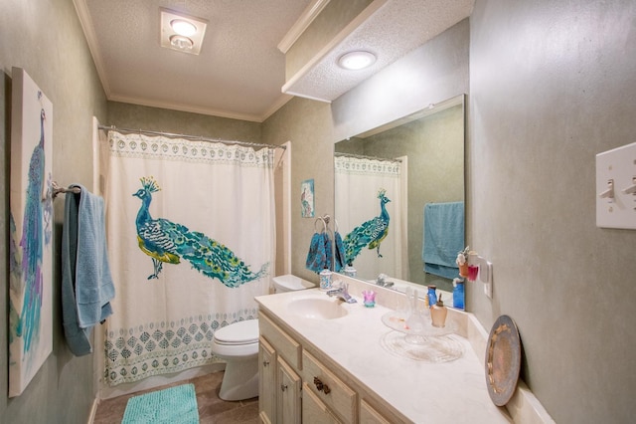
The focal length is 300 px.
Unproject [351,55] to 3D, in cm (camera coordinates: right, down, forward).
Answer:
(18, -83, 158)

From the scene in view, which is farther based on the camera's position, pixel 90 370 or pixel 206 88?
pixel 206 88

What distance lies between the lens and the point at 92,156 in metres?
2.17

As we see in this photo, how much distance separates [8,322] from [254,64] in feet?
7.00

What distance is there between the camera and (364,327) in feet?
4.62

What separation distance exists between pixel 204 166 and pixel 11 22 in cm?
174

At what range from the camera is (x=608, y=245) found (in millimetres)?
442

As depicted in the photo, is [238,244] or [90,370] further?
[238,244]

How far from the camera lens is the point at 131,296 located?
2.35 meters

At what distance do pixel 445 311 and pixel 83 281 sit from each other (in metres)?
1.60

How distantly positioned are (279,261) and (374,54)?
2129 mm

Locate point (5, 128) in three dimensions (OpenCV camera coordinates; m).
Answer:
(-0.87, -0.23, 0.83)

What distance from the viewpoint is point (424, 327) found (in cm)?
121

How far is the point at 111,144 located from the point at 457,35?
2427 millimetres

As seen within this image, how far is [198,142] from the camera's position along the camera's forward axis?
2576mm

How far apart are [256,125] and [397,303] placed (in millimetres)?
2755

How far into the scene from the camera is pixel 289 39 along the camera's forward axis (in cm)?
198

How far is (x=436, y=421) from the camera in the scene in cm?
77

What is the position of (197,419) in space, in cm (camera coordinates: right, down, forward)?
(-84, 144, 208)

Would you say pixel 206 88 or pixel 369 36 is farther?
pixel 206 88

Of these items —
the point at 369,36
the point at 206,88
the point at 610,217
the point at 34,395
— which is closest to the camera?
the point at 610,217

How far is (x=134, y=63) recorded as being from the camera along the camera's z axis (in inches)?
90.8

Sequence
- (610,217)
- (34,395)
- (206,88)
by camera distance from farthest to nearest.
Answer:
(206,88)
(34,395)
(610,217)
